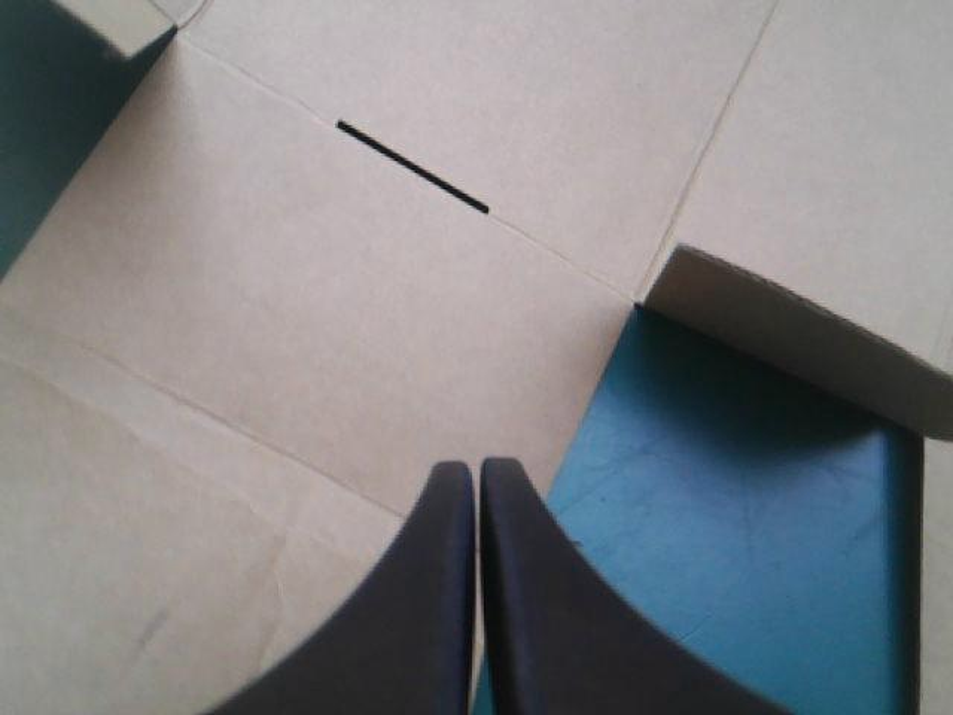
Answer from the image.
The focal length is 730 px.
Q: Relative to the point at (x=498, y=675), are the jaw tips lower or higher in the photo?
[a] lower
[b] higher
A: [b]
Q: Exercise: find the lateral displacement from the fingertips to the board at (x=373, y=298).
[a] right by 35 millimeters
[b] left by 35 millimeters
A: [b]
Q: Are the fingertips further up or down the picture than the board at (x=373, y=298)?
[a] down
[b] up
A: [a]
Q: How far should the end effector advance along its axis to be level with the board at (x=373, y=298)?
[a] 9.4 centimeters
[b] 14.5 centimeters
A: [b]
